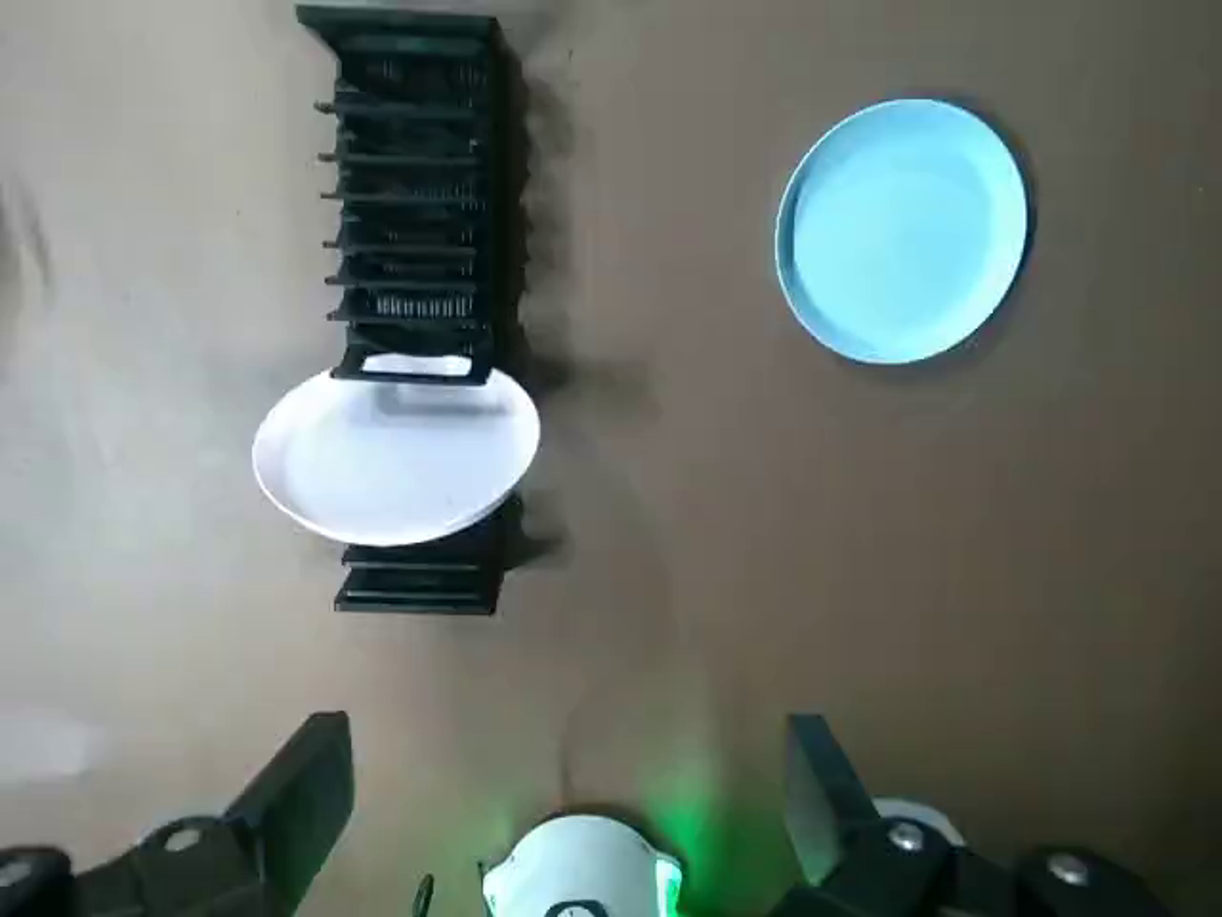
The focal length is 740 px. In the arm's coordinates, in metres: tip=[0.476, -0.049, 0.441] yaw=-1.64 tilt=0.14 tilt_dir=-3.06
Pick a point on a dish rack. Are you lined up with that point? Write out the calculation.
Dish rack: at (426, 182)
Going straight down, the gripper lands at: (591, 387)
Gap right in the picture ≈ -0.110 m
Gap up in the picture ≈ 0.150 m
Picture right, in the arm's axes = (cos(yaw), sin(yaw)) = (cos(-1.64), sin(-1.64)) = (-0.069, -0.998)
Picture up, in the arm's axes = (-sin(yaw), cos(yaw)) = (0.998, -0.069)
Move = gap right × picture right + gap up × picture up = -0.110 × (-0.069, -0.998) + 0.150 × (0.998, -0.069) = (0.157, 0.099) m
Goal = tip + move = (0.476, -0.049) + (0.157, 0.099) = (0.633, 0.050) m
Length of the move = √(0.157² + 0.099²) = 0.186 m
Lined up (within 0.02 m)? 0.186 ≥ 0.02, so no
